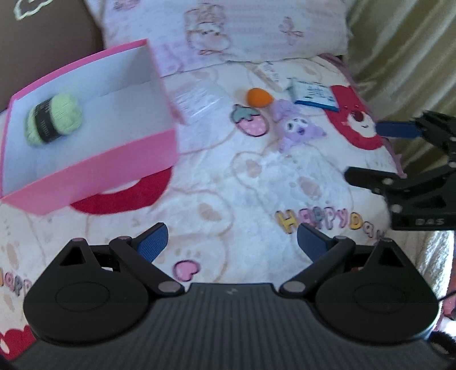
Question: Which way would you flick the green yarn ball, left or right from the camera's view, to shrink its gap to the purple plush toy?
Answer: Right

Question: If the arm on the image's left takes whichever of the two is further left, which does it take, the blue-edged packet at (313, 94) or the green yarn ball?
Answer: The green yarn ball

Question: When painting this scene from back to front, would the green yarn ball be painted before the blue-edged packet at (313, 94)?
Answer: No

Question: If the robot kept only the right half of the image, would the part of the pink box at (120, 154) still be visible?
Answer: No

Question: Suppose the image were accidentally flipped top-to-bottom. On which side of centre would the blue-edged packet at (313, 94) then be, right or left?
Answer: Right

